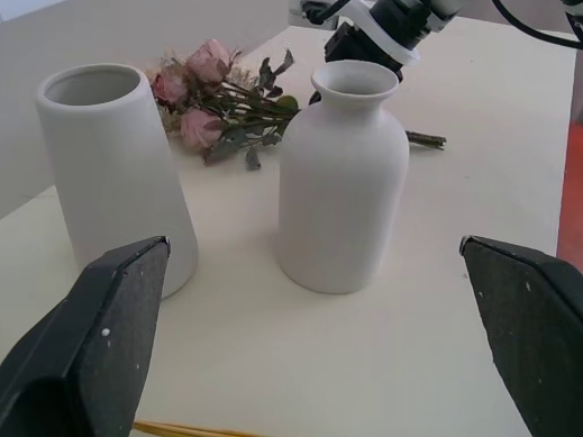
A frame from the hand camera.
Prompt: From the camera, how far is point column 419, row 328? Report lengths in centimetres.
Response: About 29 centimetres from the camera.

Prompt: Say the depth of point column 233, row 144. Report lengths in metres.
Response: 0.43 metres.

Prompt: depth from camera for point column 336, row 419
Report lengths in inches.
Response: 9 inches from the camera.

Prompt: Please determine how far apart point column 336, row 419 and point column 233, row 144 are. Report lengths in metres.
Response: Approximately 0.27 metres.

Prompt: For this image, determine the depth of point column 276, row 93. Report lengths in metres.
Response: Around 0.45 metres.

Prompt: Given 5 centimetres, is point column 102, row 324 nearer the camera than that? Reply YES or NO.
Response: NO

